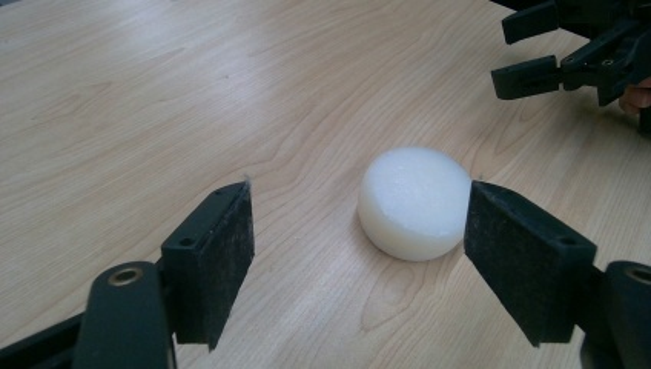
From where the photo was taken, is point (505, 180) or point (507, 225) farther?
point (505, 180)

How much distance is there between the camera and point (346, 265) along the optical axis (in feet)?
0.630

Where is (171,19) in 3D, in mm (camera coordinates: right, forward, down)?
(-158, 339, -170)

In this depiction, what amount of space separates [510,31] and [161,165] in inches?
12.22

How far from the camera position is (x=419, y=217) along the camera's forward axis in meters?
0.171

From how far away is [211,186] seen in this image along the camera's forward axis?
220 mm

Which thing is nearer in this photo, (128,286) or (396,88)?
(128,286)

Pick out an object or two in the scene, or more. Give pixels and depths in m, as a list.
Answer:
- white puck [415, 202]: 0.175 m

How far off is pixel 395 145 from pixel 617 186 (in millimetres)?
159

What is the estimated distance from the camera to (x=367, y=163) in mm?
237

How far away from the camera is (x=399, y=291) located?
0.184 m

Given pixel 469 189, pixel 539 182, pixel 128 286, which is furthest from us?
pixel 539 182

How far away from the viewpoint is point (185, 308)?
0.229 feet

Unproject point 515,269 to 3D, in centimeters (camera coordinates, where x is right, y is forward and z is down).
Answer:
(4.5, 7.9, 2.0)

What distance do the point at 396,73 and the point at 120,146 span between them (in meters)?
0.233

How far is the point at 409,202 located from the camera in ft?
0.573

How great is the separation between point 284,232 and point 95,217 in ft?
0.383

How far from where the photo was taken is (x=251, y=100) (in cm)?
27.1
